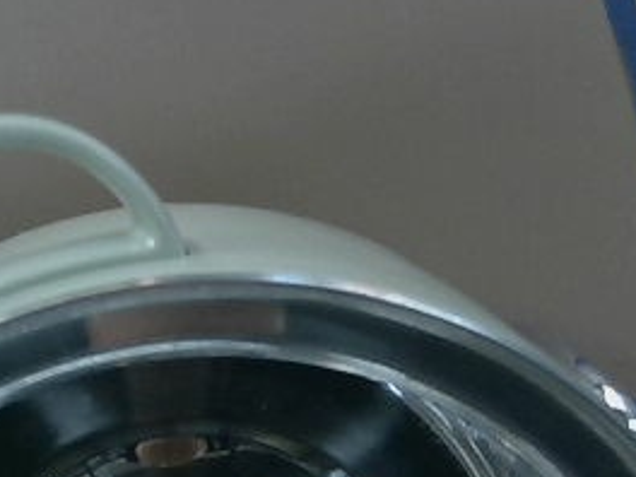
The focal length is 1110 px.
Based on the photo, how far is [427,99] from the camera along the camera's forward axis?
0.351 meters

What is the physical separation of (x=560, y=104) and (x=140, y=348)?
19.2 centimetres

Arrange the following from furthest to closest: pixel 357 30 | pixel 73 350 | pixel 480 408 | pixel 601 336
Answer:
1. pixel 601 336
2. pixel 357 30
3. pixel 480 408
4. pixel 73 350

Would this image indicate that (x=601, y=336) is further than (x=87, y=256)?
Yes

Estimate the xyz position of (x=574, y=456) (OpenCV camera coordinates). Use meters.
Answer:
(0.053, 0.046, 0.235)

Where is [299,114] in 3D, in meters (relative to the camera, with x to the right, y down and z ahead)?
(-0.006, -0.037, 0.344)

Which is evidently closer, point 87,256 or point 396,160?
point 87,256

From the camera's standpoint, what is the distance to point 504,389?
227 millimetres

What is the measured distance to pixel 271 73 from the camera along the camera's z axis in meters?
0.341

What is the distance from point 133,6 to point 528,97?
0.406 ft

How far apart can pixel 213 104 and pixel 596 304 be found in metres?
0.138

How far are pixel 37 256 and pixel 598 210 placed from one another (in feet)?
0.665

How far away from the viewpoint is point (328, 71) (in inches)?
13.56

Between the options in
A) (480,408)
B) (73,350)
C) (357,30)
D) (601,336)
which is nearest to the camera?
(73,350)

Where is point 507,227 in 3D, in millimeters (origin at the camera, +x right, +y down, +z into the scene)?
(59, -3, 360)

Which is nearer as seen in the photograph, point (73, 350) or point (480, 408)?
point (73, 350)

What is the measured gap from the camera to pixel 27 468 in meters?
0.293

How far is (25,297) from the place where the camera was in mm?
209

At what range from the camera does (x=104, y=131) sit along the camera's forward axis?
0.333 m

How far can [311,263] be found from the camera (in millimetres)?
222

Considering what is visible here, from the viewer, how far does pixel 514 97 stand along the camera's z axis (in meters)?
0.356

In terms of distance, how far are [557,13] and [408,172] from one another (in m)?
0.065

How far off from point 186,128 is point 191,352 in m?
0.134
